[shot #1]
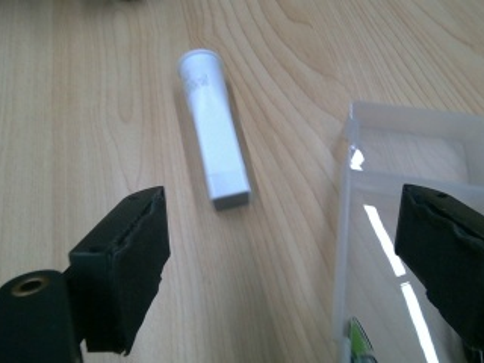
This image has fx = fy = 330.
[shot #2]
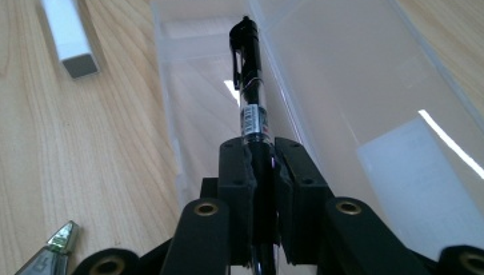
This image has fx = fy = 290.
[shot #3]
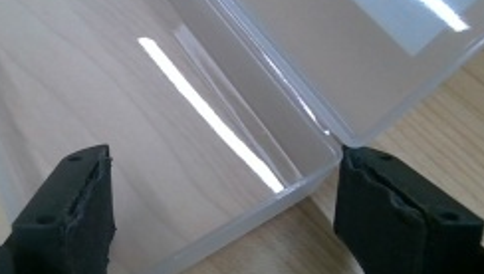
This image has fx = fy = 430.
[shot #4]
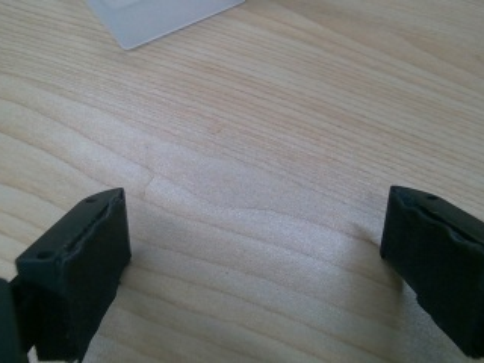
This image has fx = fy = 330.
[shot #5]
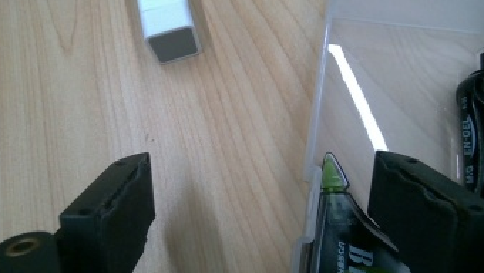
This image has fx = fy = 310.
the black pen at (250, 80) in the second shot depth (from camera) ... 11.5 cm
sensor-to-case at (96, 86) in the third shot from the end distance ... 12.6 cm
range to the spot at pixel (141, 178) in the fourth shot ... 11.7 cm
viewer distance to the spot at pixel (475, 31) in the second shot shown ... 25.6 cm
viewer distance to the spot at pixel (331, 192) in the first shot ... 17.1 cm
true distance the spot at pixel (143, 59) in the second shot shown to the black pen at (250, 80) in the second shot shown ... 12.1 cm
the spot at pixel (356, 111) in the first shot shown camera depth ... 19.1 cm
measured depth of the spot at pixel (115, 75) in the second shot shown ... 19.5 cm
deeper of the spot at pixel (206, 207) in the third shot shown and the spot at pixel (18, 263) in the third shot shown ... the spot at pixel (206, 207) in the third shot shown
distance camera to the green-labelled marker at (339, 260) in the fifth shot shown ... 8.1 cm
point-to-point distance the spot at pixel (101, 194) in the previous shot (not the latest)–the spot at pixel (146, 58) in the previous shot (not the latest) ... 8.6 cm
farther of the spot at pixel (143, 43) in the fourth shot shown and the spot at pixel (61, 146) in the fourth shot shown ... the spot at pixel (143, 43) in the fourth shot shown
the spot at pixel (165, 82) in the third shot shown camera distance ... 13.0 cm
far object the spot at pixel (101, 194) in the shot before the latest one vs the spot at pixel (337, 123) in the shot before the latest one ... the spot at pixel (337, 123) in the shot before the latest one
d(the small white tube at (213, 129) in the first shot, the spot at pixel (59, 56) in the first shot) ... 13.4 cm
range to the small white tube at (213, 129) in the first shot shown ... 16.5 cm
